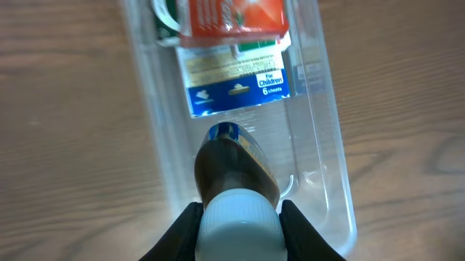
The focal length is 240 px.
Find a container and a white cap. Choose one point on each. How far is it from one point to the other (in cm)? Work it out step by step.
Container: at (291, 124), depth ≈ 27.1 cm
White cap: at (241, 236), depth ≈ 7.1 cm
Offset across the image ≈ 7.5 cm
Depth offset = 27.1 − 7.1 = 20.0 cm
Straight-line distance = √(offset across the image² + depth offset²) = √(7.5² + 20.0²) = 21.4 cm
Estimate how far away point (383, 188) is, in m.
0.283
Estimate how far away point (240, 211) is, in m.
0.074
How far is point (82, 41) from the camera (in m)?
0.251
